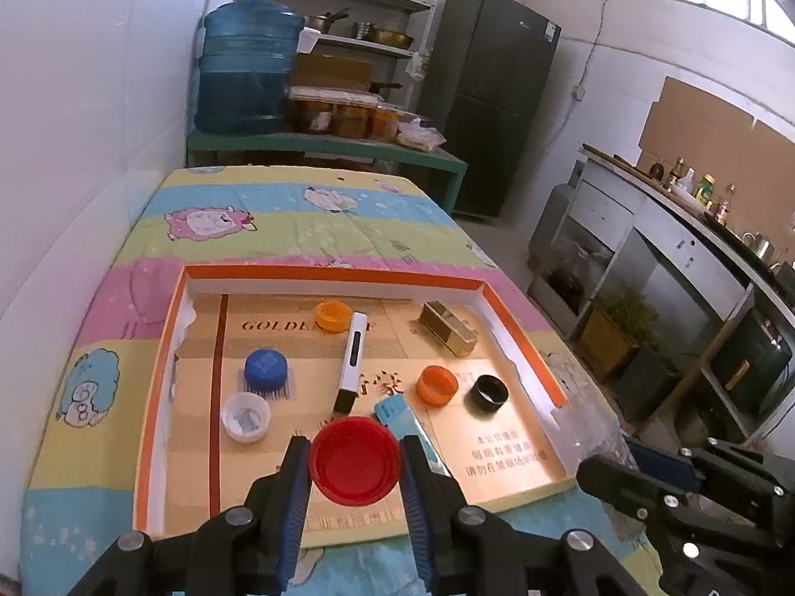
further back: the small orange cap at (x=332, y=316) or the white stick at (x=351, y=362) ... small orange cap
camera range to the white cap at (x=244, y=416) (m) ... 0.218
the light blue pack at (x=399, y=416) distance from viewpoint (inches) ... 9.3
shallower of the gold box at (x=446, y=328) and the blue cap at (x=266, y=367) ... blue cap
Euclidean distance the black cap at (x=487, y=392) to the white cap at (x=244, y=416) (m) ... 0.184
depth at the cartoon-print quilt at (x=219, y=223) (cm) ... 41.9
